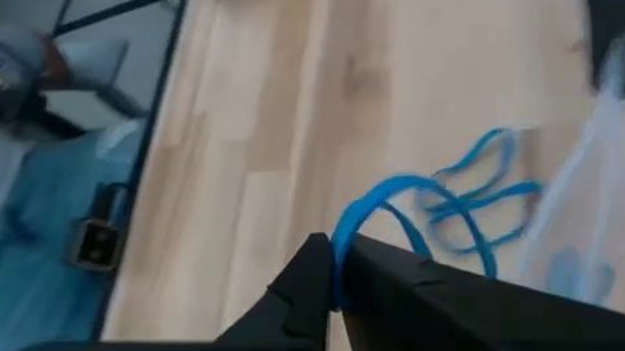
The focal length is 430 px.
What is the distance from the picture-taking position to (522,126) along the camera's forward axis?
0.300 metres

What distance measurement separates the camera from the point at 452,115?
32.5 centimetres

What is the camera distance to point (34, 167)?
26.06 inches

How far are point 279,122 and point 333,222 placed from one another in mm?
115

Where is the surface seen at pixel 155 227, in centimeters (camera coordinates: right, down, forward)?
(-15.6, 5.2, 42.0)

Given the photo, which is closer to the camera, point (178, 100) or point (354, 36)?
point (354, 36)

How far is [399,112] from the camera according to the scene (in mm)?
346

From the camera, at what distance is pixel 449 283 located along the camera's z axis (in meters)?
0.066

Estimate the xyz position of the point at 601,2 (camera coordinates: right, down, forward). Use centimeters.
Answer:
(8.3, -5.0, 12.8)

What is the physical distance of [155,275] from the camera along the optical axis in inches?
15.66

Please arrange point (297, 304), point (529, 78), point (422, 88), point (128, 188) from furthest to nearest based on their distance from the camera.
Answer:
point (128, 188) > point (422, 88) > point (529, 78) > point (297, 304)

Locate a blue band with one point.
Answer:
[386,204]

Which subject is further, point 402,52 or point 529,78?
point 402,52

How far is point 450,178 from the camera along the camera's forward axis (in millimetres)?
308

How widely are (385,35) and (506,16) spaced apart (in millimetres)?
95

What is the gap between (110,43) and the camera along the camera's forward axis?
77.2 cm

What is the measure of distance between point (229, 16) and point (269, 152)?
19.7 centimetres

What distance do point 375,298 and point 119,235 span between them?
0.407 metres
